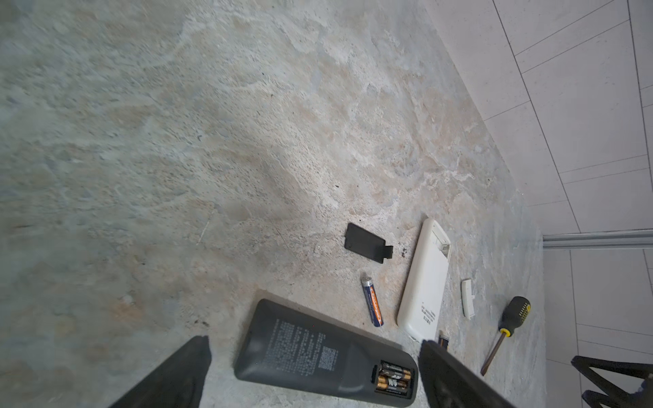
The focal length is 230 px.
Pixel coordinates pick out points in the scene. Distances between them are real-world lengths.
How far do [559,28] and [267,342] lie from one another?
599 millimetres

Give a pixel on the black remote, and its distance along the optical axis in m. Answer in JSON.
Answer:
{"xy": [300, 350], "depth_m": 0.157}

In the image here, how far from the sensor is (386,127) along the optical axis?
0.889 feet

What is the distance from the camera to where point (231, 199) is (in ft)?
0.506

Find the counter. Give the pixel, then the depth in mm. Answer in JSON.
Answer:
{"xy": [176, 141], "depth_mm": 139}

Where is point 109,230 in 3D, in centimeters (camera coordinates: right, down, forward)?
(-10.5, 0.6, 11.6)

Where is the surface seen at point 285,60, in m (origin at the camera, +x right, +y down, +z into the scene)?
(-0.026, -0.125, 0.195)

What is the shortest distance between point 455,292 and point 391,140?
21.9 centimetres

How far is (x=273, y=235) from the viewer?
16.9cm

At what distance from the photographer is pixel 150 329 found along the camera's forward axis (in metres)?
0.121

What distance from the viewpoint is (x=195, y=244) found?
0.453 feet

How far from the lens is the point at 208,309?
138 millimetres

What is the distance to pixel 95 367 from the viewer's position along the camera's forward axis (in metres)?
0.107

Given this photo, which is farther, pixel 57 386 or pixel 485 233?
pixel 485 233

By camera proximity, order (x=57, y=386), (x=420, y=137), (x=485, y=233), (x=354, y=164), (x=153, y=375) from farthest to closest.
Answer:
(x=485, y=233) > (x=420, y=137) > (x=354, y=164) > (x=57, y=386) > (x=153, y=375)

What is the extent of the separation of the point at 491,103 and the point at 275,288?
58.9 cm

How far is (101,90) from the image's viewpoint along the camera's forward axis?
0.121 metres

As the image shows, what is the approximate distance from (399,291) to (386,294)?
0.076 ft
